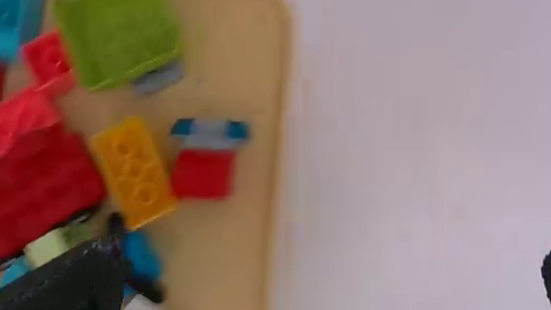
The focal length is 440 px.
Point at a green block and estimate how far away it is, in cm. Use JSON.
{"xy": [120, 28], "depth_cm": 28.6}
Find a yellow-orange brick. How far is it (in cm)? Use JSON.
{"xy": [136, 170], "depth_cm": 27.2}
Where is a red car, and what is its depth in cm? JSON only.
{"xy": [29, 199], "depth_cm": 26.2}
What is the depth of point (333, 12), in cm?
31.7
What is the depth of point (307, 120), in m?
0.304
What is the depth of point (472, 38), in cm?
31.4
